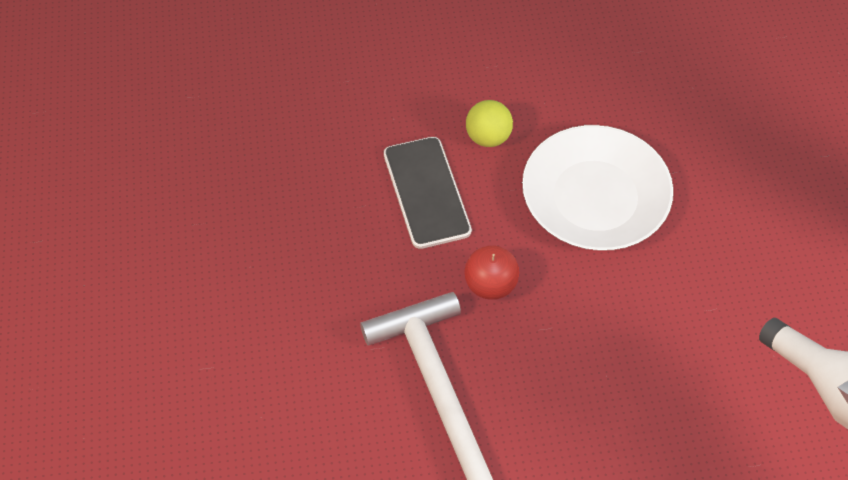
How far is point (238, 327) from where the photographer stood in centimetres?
148.3

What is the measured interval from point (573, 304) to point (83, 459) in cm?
56.3

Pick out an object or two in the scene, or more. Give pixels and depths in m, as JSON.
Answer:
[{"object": "ball", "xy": [489, 123], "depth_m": 1.570}, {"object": "plate", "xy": [597, 187], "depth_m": 1.579}]

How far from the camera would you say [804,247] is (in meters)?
1.541

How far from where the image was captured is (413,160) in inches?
62.73

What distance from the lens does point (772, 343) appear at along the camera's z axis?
1343mm

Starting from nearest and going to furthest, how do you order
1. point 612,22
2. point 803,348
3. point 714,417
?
point 803,348 < point 714,417 < point 612,22

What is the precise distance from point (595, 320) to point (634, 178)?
7.84 inches

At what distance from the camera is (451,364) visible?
4.789 ft

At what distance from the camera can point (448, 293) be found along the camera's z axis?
148.3 cm

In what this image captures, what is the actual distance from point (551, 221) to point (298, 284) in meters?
0.303

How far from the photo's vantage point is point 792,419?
1.427m

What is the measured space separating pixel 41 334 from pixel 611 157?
0.697m

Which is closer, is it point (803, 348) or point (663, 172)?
point (803, 348)

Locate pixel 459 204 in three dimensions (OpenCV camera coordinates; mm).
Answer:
(42, -42, 1560)

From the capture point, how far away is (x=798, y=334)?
4.372 ft

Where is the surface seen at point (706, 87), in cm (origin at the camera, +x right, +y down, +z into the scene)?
(35.6, -19.2, 166.4)

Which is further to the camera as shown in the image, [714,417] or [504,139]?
[504,139]
